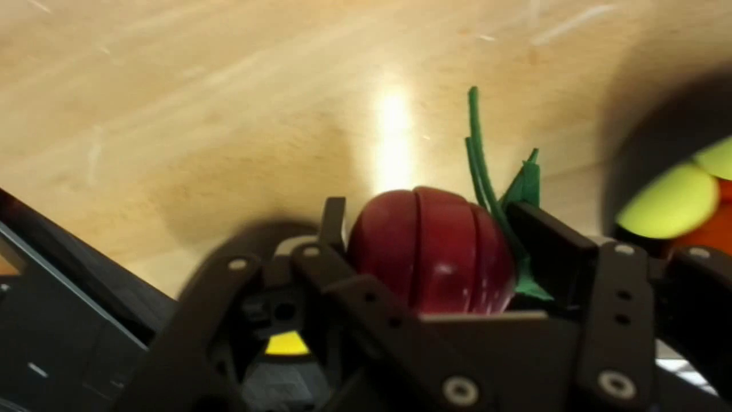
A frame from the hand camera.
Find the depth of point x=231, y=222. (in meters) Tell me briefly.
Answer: Close to 0.334 metres.
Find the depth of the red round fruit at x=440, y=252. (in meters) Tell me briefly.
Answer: Close to 0.124 metres.
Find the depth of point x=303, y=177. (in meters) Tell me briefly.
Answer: Close to 0.298 metres.
